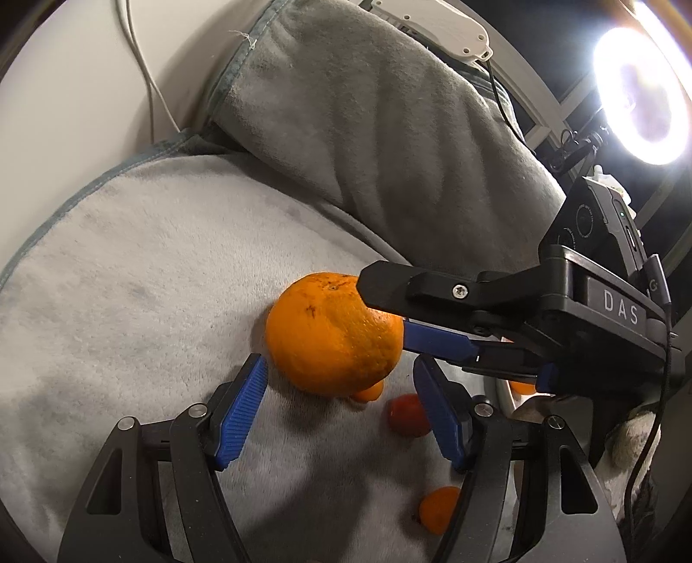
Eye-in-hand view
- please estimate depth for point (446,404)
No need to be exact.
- about 3 in
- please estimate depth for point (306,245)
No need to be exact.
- about 8 in
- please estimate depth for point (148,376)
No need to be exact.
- about 4 in
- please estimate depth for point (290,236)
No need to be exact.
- about 8 in
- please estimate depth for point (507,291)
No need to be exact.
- about 3 in
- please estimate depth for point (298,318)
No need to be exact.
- about 5 in
